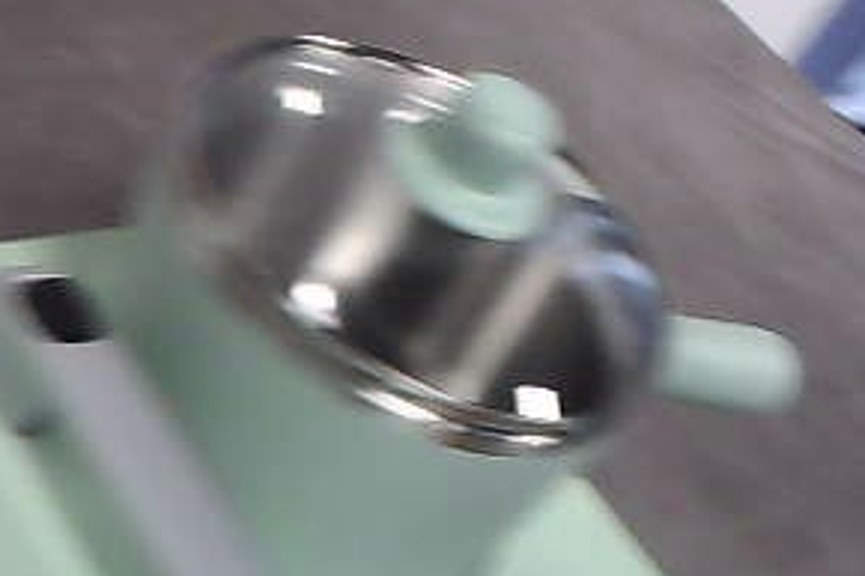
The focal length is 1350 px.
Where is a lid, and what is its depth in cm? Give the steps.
Location: (389, 207)
Edges: (216, 69), (638, 391)
Span in the image = √((638 − 216)² + (391 − 69)²) = 531 px
True span ≈ 14.9 cm
Distance from the camera = focal length × true span / span in the image = 1350 × 14.9 / 531 = 37.9 cm
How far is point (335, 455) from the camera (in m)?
0.342
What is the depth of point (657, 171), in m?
0.804
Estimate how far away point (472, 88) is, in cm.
36.3
